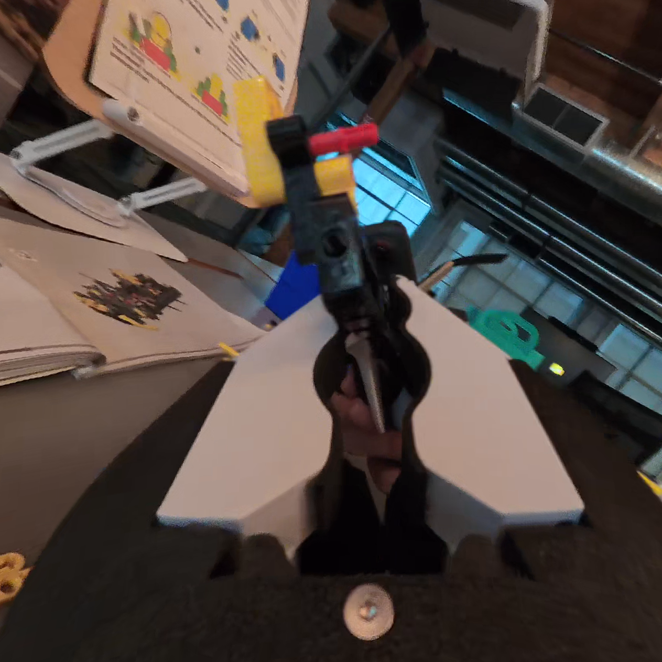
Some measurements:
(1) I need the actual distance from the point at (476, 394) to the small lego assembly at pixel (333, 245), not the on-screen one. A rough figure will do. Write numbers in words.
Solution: four centimetres
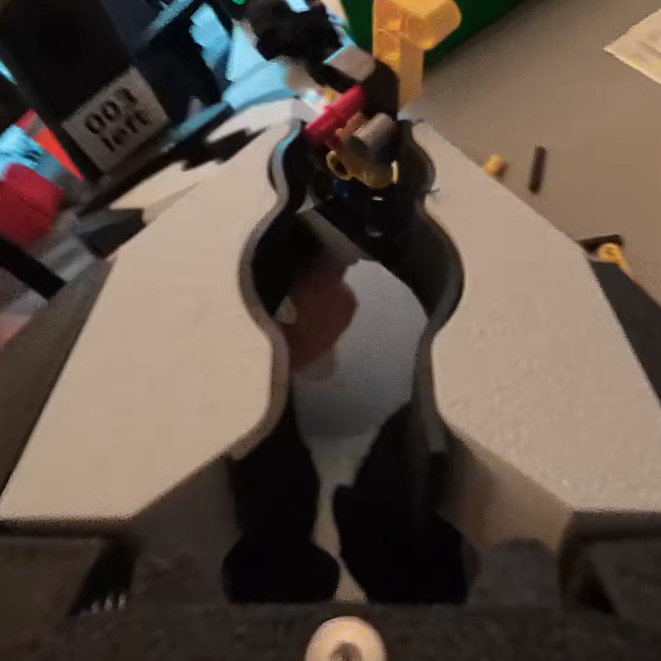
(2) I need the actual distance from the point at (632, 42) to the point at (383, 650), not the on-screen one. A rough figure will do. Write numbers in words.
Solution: thirty-eight centimetres
